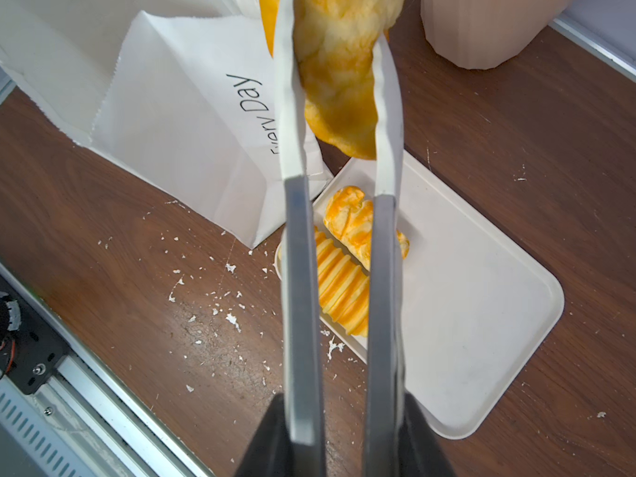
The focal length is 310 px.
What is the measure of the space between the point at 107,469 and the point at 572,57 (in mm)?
813

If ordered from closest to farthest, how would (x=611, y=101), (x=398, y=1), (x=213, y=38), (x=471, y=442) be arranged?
1. (x=398, y=1)
2. (x=213, y=38)
3. (x=471, y=442)
4. (x=611, y=101)

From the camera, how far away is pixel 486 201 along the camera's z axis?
1.338 ft

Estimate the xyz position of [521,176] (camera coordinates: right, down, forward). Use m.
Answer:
(0.272, -0.077, 0.411)

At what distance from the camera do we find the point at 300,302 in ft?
0.278

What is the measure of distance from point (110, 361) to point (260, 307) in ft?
0.629

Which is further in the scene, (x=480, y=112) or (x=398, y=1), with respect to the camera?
(x=480, y=112)

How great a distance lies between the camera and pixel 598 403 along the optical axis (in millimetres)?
354

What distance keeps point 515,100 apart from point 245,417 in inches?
21.02

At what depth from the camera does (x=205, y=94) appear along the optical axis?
21.0 cm

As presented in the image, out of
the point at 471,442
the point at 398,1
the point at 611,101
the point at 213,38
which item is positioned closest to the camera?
the point at 398,1

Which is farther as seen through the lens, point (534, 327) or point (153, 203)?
point (153, 203)

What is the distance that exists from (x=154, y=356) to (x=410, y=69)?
1.666ft

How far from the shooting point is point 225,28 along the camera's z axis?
0.166 metres

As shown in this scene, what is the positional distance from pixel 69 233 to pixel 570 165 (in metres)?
0.692

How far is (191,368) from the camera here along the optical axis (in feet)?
1.301

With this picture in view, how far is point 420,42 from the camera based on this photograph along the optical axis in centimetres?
47.4

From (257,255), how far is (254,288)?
4.3 centimetres

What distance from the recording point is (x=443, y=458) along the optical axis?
7.2 centimetres

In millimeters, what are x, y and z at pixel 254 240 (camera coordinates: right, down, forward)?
(-83, 2, 419)

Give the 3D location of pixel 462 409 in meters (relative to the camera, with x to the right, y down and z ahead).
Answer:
(0.171, 0.188, 0.368)

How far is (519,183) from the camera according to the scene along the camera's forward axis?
409mm
